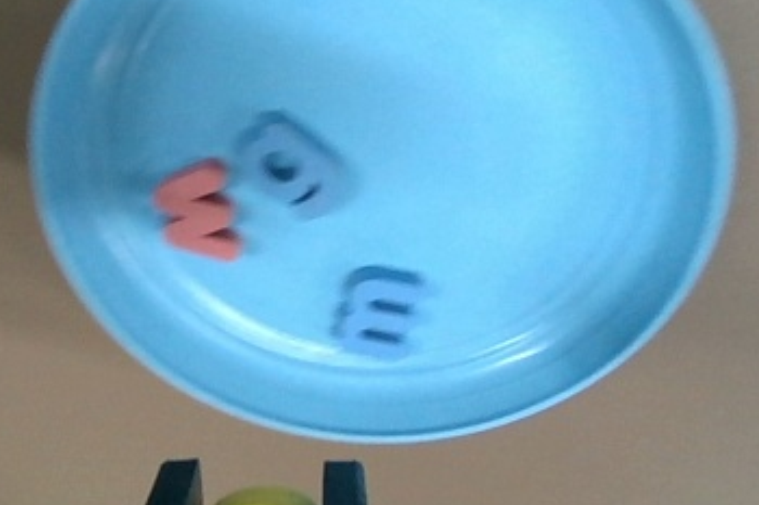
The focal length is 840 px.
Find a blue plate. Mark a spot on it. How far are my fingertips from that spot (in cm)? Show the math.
Where the fingertips would meet: at (261, 501), depth ≈ 16.4 cm
Blue plate: at (387, 128), depth ≈ 25.1 cm
Forward = object depth − fingertip depth = 25.1 − 16.4 = 8.7 cm
Right of the fingertips ≈ 3.2 cm
Down from the fingertips ≈ -8.0 cm
Total distance = √(forward² + right² + down²) = √(8.7² + 3.2² + (-8.0)²) = 12.2 cm
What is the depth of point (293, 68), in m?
0.243
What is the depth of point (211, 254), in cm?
27.4
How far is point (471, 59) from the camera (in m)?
0.237
